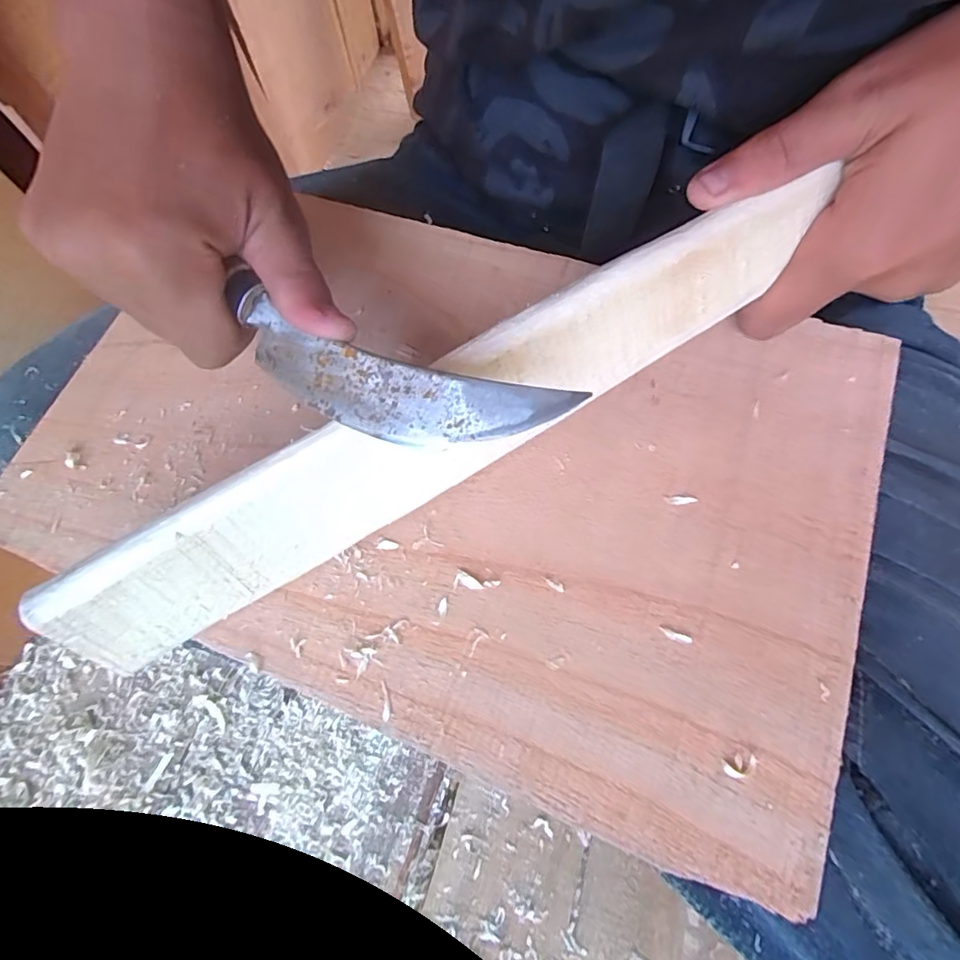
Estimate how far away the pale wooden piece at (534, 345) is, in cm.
18.1
